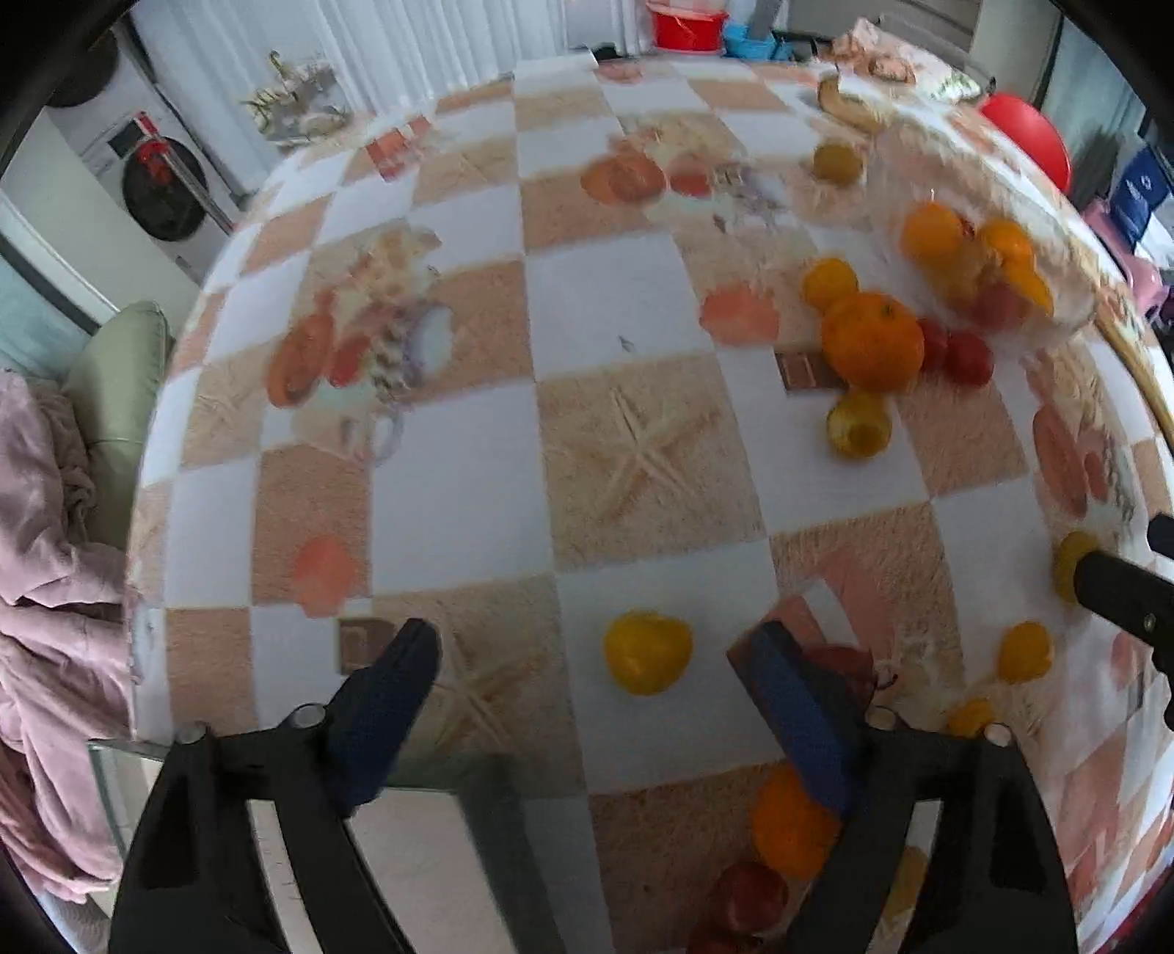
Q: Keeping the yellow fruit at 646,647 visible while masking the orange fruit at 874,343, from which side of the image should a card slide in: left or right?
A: Right
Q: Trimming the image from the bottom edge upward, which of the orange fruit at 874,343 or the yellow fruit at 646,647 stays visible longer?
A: The orange fruit
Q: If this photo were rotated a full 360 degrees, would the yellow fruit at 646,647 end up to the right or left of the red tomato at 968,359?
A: Left
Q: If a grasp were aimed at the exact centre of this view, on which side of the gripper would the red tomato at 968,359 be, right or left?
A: Right
